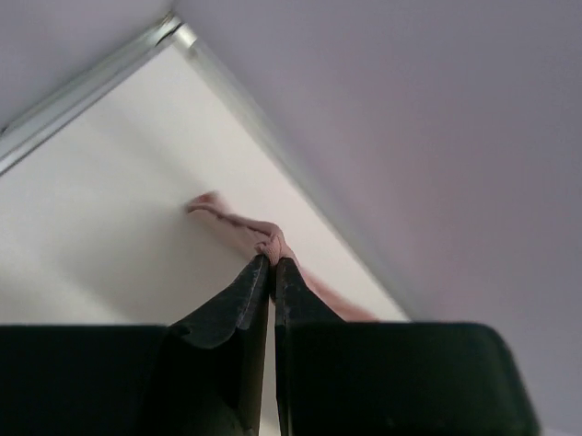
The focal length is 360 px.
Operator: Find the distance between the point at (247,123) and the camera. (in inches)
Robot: 20.8
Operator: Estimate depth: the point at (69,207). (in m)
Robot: 0.373
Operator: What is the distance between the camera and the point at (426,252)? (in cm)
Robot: 57.8
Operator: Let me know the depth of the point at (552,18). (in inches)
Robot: 11.1
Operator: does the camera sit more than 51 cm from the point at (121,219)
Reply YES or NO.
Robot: NO.
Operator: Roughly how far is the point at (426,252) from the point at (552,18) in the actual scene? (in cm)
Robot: 36.4
